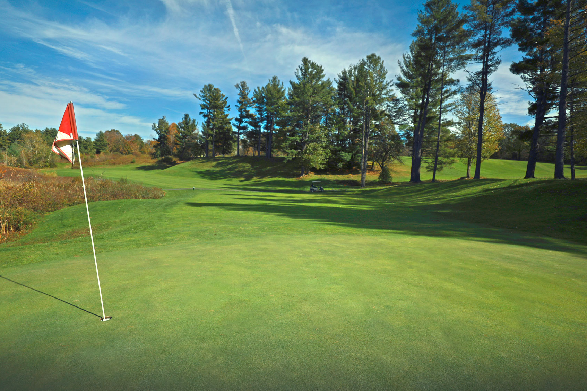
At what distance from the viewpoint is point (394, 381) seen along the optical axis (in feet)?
8.58

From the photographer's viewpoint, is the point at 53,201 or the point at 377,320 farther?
the point at 53,201

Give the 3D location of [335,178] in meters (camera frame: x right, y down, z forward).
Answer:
(6.55, -2.68, 45.95)

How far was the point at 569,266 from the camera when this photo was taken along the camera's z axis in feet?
20.7

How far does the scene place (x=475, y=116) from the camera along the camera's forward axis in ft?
112

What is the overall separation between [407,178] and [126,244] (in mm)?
43065

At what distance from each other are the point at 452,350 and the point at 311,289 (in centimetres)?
221

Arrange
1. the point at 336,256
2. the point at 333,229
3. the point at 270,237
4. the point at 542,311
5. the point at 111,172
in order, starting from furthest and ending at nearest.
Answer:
the point at 111,172 > the point at 333,229 > the point at 270,237 > the point at 336,256 > the point at 542,311

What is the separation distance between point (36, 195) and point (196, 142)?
2351 inches

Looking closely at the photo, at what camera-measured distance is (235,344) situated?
10.5 ft

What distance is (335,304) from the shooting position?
4239 mm

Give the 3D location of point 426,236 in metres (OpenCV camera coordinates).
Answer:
(4.54, 1.38, 10.08)

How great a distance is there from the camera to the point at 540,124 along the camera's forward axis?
22313 millimetres

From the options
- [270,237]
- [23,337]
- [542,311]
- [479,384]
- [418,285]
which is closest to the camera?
[479,384]

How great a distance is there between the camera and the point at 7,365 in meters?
2.86

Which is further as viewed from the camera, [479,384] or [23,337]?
[23,337]

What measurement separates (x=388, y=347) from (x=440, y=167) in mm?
40712

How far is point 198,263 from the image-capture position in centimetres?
643

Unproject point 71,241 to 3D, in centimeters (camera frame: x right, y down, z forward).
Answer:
(-697, 144, 951)

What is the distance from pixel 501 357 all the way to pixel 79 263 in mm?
7785

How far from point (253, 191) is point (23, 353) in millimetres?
28826

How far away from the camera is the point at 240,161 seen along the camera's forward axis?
6108 centimetres

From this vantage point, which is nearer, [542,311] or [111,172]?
[542,311]
